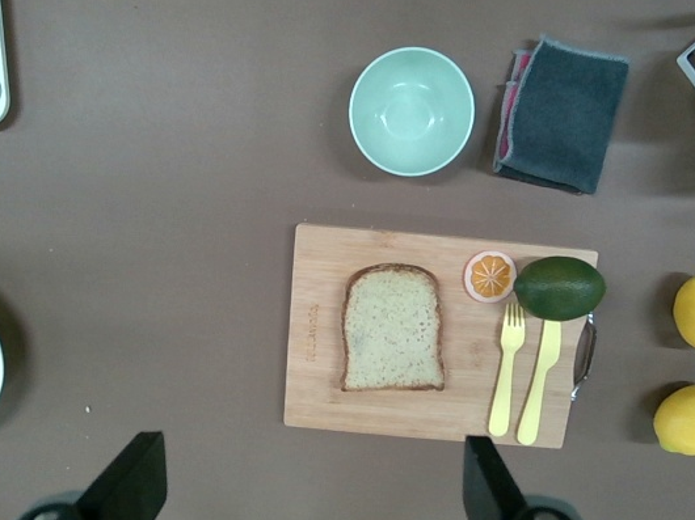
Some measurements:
Gripper direction (vertical, image) to get closer to the wooden cutting board seen at (x=331, y=254): up.
The horizontal direction the wooden cutting board seen at (x=331, y=254) must move in the image to reach the orange slice seen at (x=491, y=270) is right.
The gripper backs away from the speckled light brown bread slice seen at (x=392, y=318) by moving to the left.
